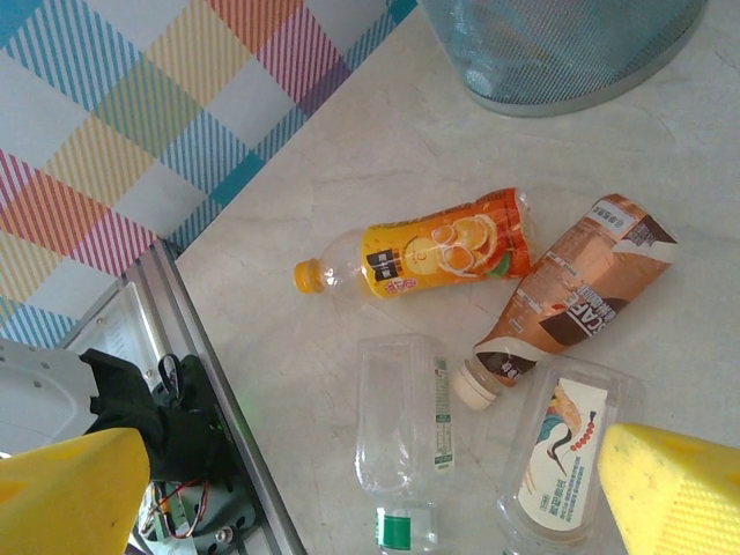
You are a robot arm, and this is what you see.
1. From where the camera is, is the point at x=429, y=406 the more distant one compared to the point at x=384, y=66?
no
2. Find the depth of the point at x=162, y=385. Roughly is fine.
19 in
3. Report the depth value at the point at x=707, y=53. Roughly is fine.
14 in
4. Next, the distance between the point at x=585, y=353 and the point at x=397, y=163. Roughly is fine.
10 in
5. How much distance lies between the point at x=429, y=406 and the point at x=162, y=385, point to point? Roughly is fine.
13 in
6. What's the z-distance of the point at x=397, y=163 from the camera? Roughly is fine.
18 in
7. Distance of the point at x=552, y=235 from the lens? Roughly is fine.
14 in
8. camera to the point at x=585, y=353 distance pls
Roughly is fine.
12 in
